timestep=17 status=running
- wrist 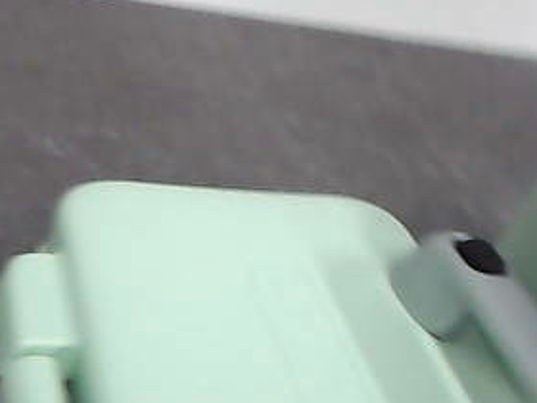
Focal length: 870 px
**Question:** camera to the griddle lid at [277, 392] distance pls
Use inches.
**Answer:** around 11.6 in

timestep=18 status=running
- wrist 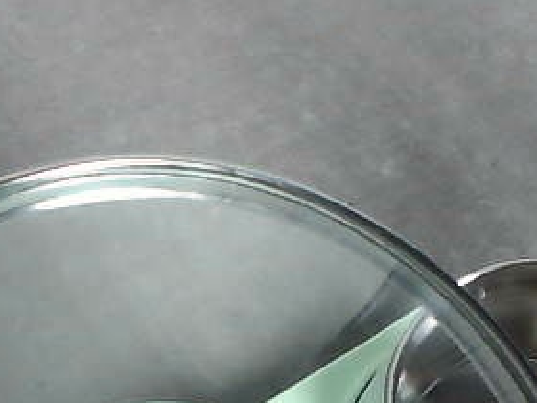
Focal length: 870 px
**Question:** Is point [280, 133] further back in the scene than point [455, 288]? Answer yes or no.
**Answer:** yes

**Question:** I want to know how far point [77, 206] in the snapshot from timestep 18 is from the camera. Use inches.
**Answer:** around 6.5 in

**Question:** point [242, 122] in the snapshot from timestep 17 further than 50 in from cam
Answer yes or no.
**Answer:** no

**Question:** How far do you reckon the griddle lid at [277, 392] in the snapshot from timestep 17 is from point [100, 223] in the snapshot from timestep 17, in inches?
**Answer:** around 3.9 in

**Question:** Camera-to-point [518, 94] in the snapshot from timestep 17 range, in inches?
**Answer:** around 31.9 in

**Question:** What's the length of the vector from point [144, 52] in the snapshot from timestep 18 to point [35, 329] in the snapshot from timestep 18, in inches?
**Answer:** around 18.3 in

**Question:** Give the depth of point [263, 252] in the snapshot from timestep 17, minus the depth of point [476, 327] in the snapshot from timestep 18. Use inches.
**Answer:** 7.4 in

